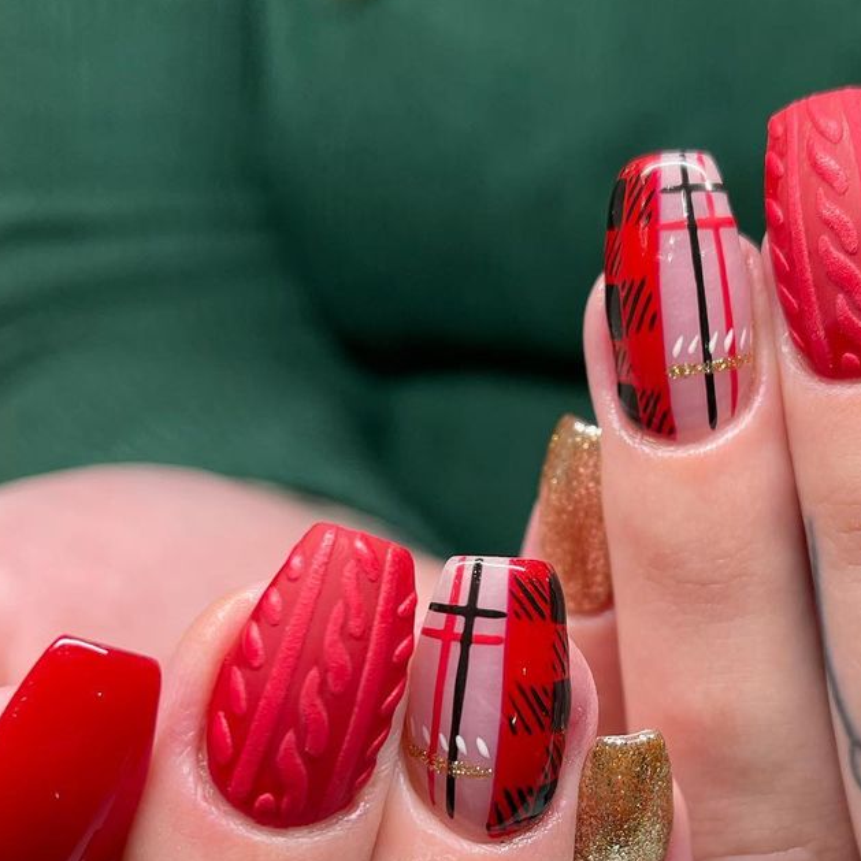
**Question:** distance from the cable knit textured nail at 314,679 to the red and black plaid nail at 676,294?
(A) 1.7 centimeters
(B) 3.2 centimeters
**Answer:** B

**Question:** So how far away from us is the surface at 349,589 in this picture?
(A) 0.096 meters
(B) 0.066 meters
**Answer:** A

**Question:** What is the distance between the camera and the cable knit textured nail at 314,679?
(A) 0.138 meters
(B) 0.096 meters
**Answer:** B

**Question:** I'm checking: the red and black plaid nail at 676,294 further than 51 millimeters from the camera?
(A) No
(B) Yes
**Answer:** B

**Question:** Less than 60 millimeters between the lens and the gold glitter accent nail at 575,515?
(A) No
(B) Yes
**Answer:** A

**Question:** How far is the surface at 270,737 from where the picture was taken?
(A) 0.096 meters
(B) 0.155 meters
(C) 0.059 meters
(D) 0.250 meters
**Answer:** A

